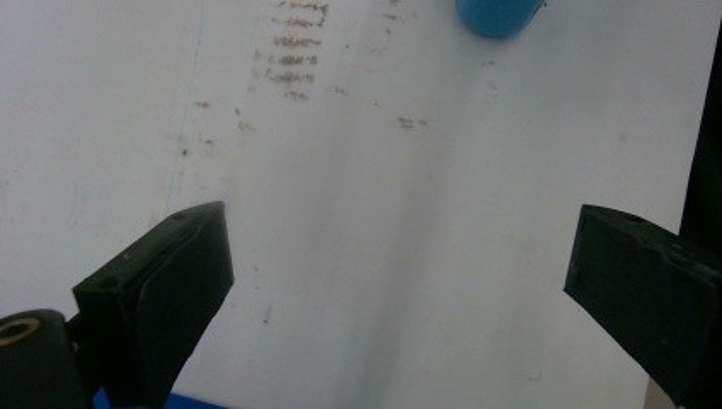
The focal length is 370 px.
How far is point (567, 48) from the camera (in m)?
0.213
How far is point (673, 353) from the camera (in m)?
0.064
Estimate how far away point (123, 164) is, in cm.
23.3
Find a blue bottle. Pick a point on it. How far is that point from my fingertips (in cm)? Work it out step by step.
Where the fingertips would meet: at (392, 229), depth ~ 11.4 cm
Blue bottle: at (508, 21), depth ~ 19.7 cm
Ahead = object depth - fingertip depth = 19.7 - 11.4 = 8.3 cm
Right of the fingertips ~ 6.9 cm
Down from the fingertips ~ -10.6 cm
Total distance = sqrt(ahead**2 + right**2 + down**2) = sqrt(8.3**2 + 6.9**2 + (-10.6)**2) = 15.1 cm
